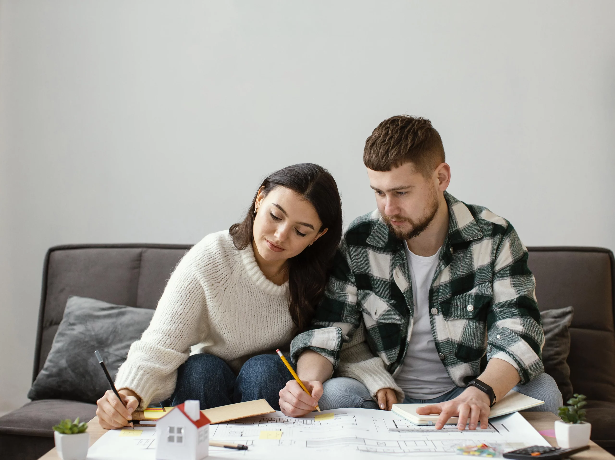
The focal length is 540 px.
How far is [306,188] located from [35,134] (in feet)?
5.19

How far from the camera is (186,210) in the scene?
2.31 meters

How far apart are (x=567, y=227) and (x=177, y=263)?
5.05ft

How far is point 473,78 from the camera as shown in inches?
86.3

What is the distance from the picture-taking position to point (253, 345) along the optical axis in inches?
57.8

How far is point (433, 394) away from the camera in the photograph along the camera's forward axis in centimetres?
148

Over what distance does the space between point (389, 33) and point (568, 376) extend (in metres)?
1.46

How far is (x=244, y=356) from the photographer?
1.50m

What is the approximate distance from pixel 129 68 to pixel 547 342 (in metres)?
1.97

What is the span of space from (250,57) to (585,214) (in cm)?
152

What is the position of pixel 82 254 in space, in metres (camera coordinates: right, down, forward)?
(-0.84, 0.09, 2.01)

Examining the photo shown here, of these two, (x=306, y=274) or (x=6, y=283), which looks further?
(x=6, y=283)

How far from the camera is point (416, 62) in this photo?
222 cm

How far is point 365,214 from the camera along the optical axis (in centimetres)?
183

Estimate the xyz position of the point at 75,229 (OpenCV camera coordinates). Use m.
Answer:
(-1.02, 0.00, 2.37)

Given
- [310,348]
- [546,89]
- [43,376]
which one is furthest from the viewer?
[546,89]

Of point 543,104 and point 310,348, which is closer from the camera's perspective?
point 310,348

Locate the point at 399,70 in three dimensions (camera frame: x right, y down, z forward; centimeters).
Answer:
(38, -66, 223)

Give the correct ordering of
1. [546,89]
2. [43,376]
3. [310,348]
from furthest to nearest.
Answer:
1. [546,89]
2. [43,376]
3. [310,348]

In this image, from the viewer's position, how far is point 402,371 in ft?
5.00

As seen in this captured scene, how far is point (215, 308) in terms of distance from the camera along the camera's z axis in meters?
1.41

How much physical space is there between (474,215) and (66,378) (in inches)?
54.2

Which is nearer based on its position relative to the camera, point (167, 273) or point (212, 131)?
point (167, 273)
